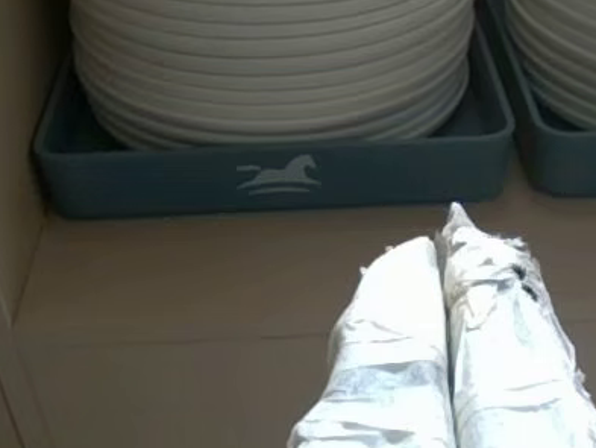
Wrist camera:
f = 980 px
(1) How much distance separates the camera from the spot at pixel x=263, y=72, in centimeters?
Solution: 50.9 cm
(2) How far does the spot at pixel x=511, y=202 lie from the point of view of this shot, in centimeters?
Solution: 53.7 cm
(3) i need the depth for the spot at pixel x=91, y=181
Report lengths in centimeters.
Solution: 53.3 cm
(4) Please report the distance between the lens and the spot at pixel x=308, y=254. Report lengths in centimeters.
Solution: 51.7 cm
